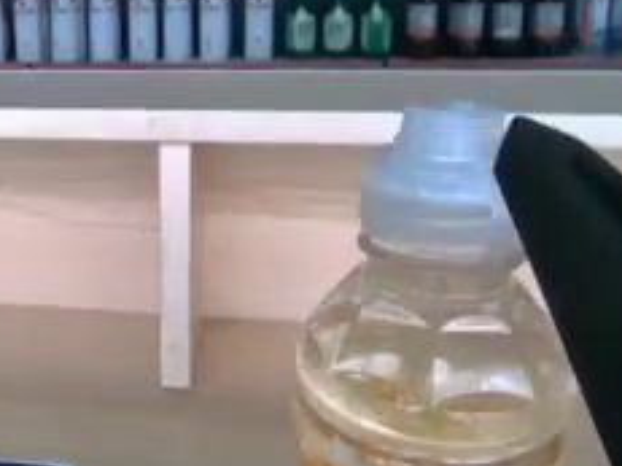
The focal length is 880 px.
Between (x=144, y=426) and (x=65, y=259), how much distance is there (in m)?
0.160

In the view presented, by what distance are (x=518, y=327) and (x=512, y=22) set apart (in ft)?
5.734

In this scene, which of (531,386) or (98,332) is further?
(98,332)

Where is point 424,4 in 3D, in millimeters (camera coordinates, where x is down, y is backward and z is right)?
(-490, -1956, 231)

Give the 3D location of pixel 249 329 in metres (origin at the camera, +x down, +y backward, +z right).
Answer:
(0.062, -0.576, -0.042)

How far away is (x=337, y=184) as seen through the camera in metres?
0.547

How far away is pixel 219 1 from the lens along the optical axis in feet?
6.284

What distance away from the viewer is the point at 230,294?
58.2cm

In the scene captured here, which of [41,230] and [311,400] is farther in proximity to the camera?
[41,230]

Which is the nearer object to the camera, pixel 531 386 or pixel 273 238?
pixel 531 386

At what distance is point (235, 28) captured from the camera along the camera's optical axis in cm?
198.3

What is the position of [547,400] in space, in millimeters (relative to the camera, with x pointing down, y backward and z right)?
(39, -225, 53)

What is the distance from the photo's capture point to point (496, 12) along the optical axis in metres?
1.883

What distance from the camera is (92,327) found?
1.874 ft

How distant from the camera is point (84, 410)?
0.480m

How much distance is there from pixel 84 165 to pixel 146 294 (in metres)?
0.099

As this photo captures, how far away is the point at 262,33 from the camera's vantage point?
77.00 inches

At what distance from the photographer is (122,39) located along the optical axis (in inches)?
76.53

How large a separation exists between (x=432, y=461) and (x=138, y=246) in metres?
0.381

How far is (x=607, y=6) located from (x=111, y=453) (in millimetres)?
1661

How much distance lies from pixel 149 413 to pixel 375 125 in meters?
0.197
